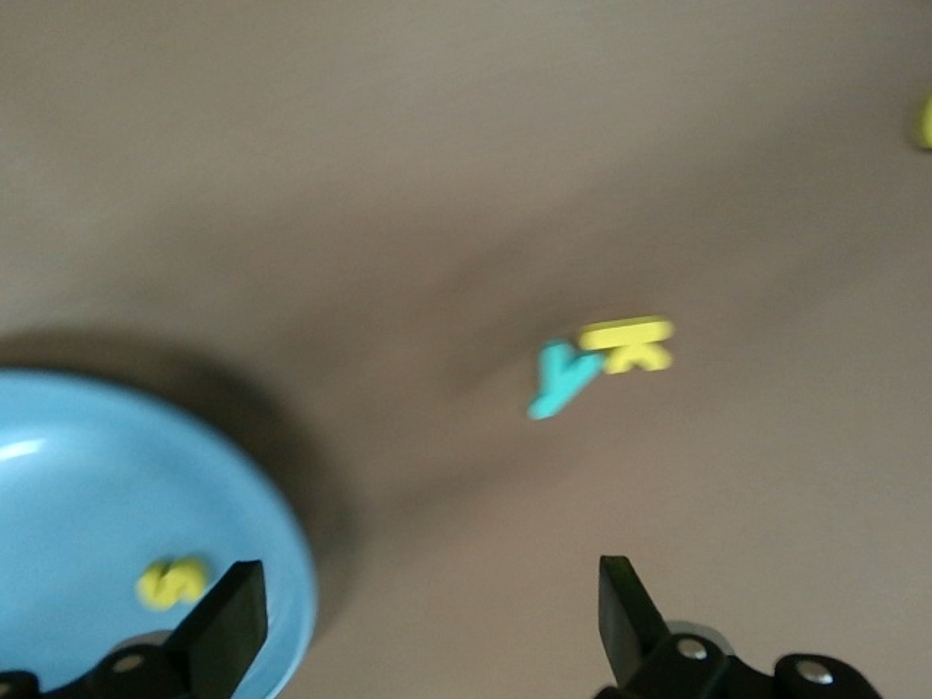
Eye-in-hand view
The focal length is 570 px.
1. Is the blue plate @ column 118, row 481 inside 8 centimetres of the manipulator's finger tips?
no
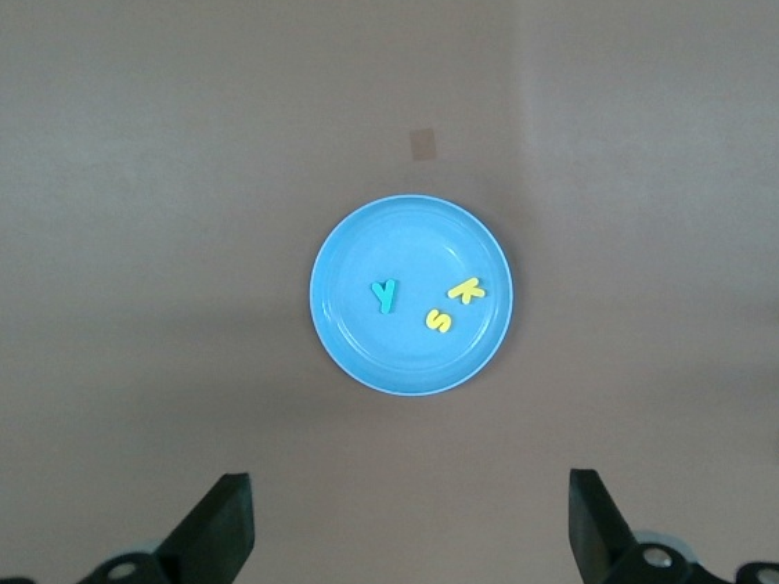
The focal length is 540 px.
2. Is the blue plate @ column 407, row 321 inside 16 centimetres of the manipulator's finger tips?
no
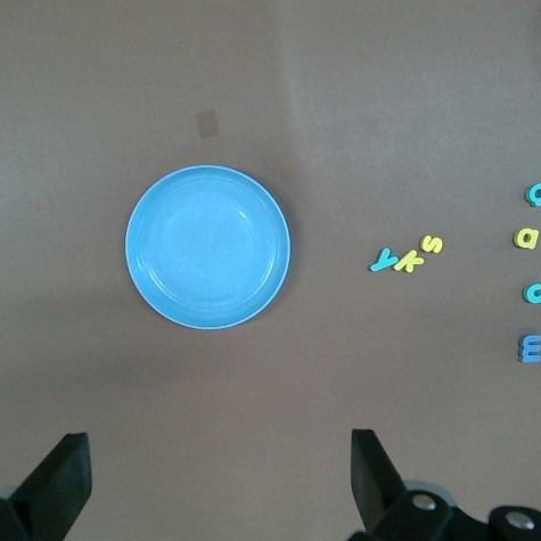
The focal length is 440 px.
3. Is the blue plate @ column 207, row 238 inside 90 centimetres of the manipulator's finger tips?
yes
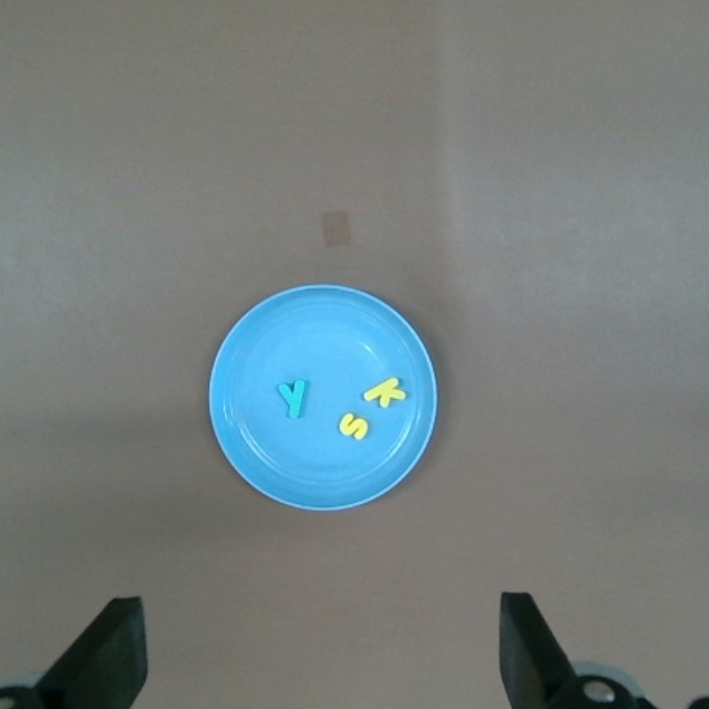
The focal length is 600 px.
4. Is the blue plate @ column 318, row 427 inside 51 centimetres of the manipulator's finger tips?
yes
